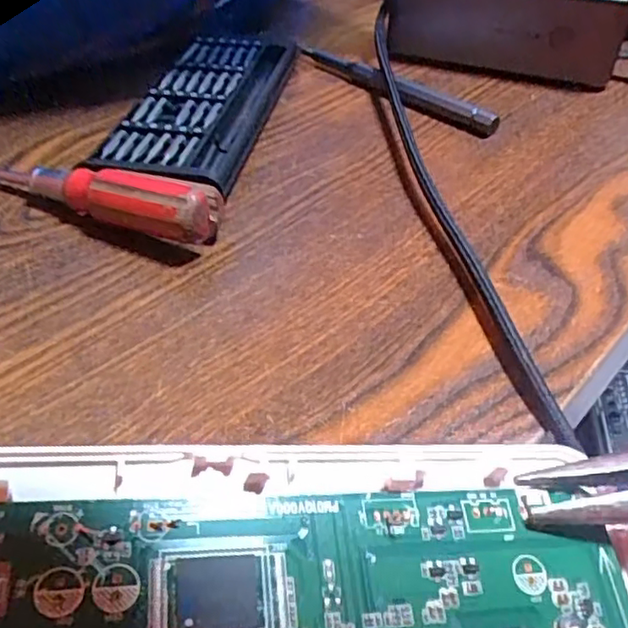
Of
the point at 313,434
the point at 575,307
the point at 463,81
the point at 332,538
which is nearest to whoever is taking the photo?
the point at 332,538

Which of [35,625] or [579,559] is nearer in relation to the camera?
[35,625]

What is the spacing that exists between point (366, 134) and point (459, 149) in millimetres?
46

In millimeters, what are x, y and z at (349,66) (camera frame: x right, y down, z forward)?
(20, -141, 364)

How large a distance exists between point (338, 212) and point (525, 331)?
0.093 m

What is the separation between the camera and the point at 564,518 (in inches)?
4.97

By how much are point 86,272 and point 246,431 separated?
0.096 meters

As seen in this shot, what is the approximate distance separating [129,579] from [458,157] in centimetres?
25.0

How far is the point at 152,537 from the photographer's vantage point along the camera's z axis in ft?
0.349

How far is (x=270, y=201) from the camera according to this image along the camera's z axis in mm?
274

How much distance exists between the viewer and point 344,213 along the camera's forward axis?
0.268 metres

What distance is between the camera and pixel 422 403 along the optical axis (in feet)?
0.643

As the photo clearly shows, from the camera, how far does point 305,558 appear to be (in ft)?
0.367

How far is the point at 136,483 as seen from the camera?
11.6 centimetres

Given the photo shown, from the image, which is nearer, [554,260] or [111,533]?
[111,533]

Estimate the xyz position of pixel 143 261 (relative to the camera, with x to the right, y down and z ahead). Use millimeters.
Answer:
(-65, -20, 244)

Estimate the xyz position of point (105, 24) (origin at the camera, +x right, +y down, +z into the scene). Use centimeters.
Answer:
(-11.6, -16.2, 35.7)

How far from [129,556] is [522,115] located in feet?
0.987

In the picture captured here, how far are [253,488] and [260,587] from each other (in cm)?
1.9

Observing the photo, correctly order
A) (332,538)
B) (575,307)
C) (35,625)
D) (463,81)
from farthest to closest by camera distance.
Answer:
(463,81) → (575,307) → (332,538) → (35,625)

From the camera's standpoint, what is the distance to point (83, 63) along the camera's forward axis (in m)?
0.350

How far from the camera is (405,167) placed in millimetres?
292

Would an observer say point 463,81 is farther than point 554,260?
Yes
